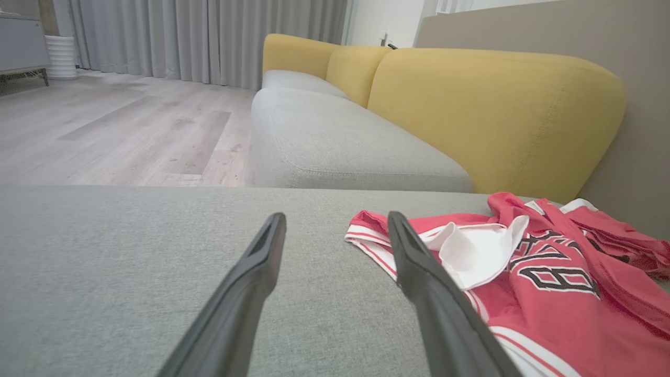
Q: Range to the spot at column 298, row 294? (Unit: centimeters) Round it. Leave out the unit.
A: 20
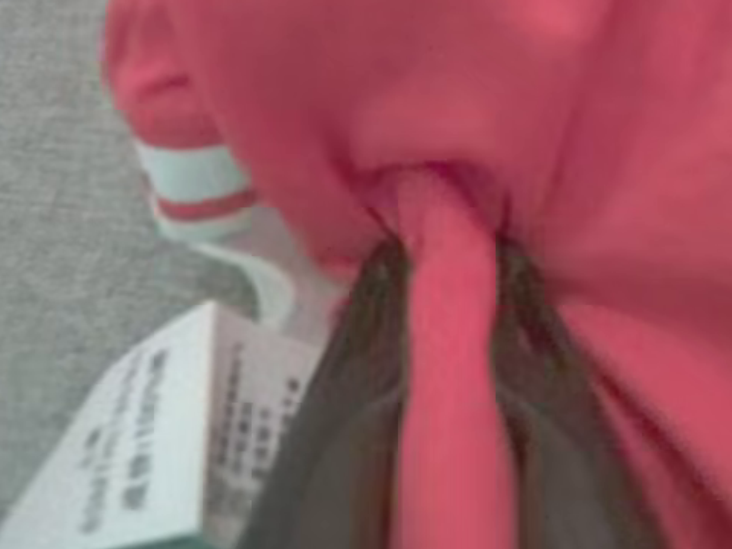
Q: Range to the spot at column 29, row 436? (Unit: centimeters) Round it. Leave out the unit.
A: 11
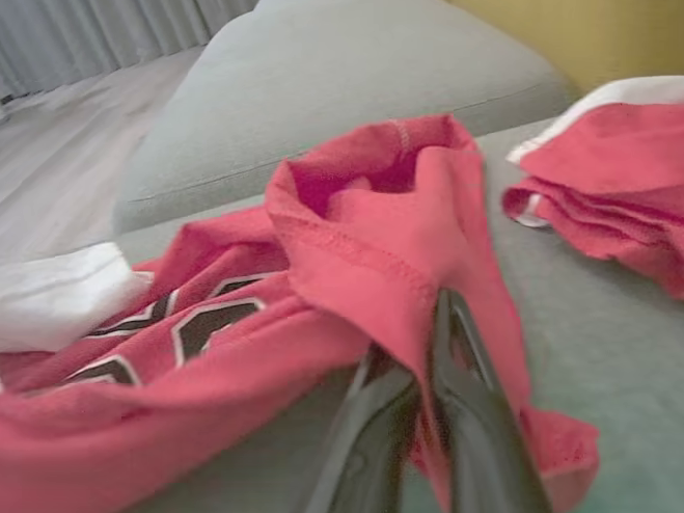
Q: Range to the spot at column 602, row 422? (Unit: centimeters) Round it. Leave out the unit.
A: 15
